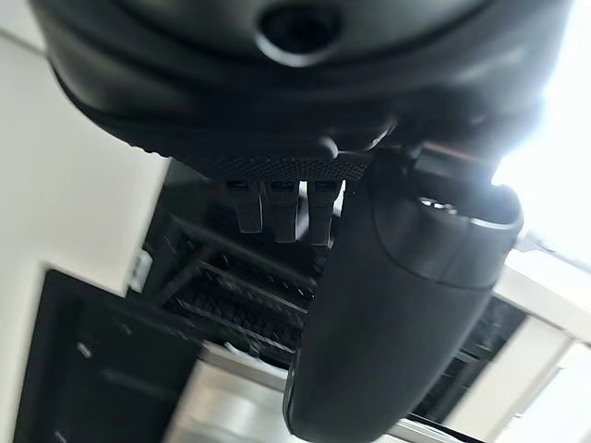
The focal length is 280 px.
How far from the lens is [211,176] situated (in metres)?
0.094

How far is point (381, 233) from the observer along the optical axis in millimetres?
66

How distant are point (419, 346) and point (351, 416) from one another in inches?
1.55

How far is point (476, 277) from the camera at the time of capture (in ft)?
0.210

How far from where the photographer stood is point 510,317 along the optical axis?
18.45 inches

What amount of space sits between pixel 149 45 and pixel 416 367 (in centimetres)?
9.2

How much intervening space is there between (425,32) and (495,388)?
25.48 inches

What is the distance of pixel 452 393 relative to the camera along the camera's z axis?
50.3 centimetres

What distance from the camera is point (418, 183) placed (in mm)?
60

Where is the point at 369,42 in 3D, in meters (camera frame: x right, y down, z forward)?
(0.009, -0.027, 0.040)

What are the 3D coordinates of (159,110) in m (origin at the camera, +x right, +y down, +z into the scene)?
(-0.028, -0.023, 0.052)

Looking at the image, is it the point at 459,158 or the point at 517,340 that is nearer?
the point at 459,158

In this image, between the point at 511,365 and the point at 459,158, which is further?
the point at 511,365

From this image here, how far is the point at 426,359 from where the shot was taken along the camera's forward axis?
0.075 metres

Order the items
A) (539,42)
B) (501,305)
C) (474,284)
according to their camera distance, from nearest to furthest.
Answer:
1. (539,42)
2. (474,284)
3. (501,305)

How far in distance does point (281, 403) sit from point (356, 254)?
0.198 metres

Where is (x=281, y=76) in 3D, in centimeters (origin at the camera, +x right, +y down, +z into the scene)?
(-0.5, -2.5, 4.5)

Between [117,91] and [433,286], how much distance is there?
0.076m

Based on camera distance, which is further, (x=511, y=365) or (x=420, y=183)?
(x=511, y=365)

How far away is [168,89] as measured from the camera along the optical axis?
0.158 ft

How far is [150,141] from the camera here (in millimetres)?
60

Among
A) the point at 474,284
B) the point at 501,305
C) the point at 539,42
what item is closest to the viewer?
the point at 539,42
